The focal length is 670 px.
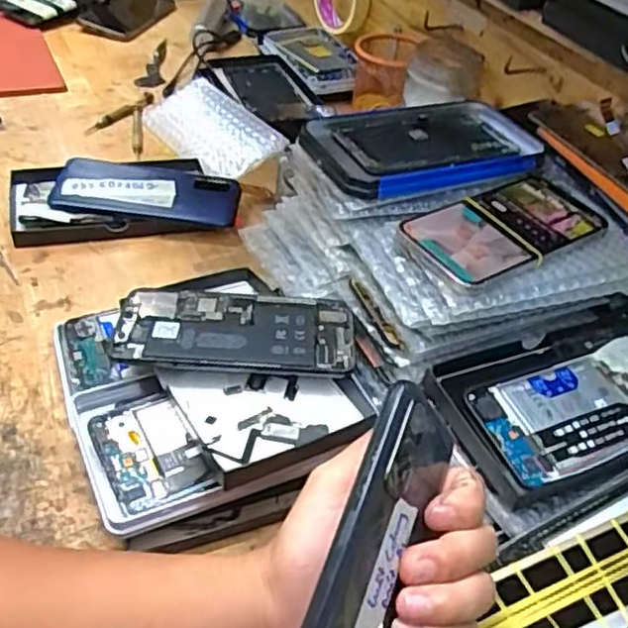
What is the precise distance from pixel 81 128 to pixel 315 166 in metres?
0.368

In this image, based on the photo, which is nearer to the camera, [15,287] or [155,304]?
[155,304]

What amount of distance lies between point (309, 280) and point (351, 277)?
0.033 metres

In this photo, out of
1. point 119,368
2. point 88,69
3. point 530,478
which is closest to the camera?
point 530,478

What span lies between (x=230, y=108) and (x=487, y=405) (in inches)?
18.31

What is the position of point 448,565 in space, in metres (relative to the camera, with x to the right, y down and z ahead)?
(0.058, 0.109, 0.290)

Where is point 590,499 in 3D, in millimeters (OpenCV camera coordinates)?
(165, 111, 400)

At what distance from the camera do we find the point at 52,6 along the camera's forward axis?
2.965ft

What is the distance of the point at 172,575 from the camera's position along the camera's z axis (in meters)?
0.296

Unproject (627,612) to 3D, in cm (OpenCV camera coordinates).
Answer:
(15.6, 14.9, 33.5)

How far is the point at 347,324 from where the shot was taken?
0.458m

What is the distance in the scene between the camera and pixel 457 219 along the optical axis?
1.454ft

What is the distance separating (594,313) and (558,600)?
0.223 meters

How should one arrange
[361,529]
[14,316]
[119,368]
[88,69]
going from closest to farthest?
[361,529], [119,368], [14,316], [88,69]

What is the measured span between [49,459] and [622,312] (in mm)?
411

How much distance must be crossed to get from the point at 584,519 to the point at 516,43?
0.441 metres

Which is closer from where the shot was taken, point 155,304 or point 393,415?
point 393,415

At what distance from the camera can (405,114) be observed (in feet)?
1.724

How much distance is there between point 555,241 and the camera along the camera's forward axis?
43.8cm

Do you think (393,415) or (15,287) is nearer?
(393,415)

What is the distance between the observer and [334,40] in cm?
88.9

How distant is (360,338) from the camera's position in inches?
18.73

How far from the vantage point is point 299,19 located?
3.257 feet
